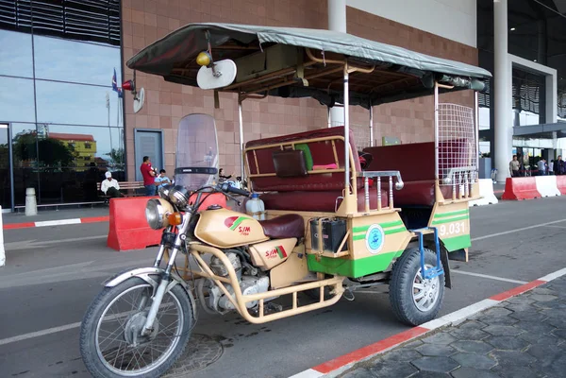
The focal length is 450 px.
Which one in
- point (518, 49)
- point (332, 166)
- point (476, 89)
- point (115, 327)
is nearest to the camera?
point (115, 327)

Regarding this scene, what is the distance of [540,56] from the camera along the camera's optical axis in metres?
33.5

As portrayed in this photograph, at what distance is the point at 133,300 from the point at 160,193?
2.54ft

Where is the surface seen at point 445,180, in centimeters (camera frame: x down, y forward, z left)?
(-10, 476, -173)

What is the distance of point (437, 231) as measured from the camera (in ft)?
14.5

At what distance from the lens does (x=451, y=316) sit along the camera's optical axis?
420 cm

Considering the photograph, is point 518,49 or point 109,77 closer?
point 109,77

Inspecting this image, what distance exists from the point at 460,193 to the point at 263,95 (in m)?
2.53

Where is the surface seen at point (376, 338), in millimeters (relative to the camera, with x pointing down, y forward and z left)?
(1284, 3838, -806)

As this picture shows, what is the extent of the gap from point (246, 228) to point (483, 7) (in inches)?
1215

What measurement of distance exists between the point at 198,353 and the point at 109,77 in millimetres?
14690

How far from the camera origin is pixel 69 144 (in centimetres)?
1558

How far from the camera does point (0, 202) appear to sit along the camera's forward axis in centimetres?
1481

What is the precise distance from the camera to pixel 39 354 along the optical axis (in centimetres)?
364

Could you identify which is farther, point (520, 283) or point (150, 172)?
point (150, 172)

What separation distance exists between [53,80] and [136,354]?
1467cm

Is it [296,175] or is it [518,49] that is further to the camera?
[518,49]

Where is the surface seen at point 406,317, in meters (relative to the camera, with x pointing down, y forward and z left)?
(1.12, 3.90, -1.07)

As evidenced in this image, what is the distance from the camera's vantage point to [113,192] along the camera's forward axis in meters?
15.3

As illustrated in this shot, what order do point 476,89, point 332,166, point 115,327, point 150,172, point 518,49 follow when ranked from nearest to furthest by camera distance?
1. point 115,327
2. point 332,166
3. point 476,89
4. point 150,172
5. point 518,49

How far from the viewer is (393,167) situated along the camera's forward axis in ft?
19.9

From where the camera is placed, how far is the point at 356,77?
5.24 meters

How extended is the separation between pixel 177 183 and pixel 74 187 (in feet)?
45.8
